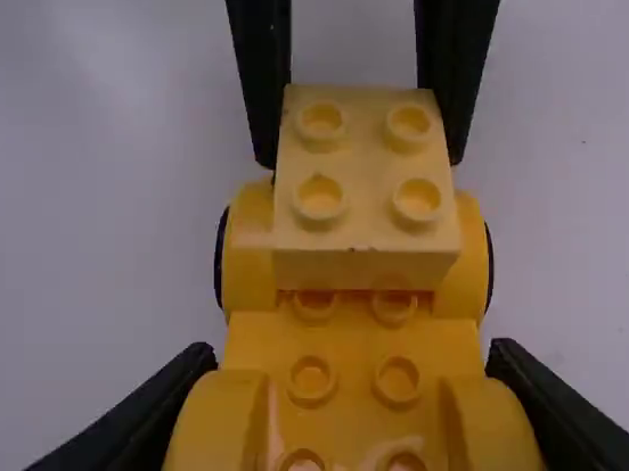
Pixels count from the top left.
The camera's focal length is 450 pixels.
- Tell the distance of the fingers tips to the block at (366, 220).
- 3.6 cm
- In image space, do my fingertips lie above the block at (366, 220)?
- no
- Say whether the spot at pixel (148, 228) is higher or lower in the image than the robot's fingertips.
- higher
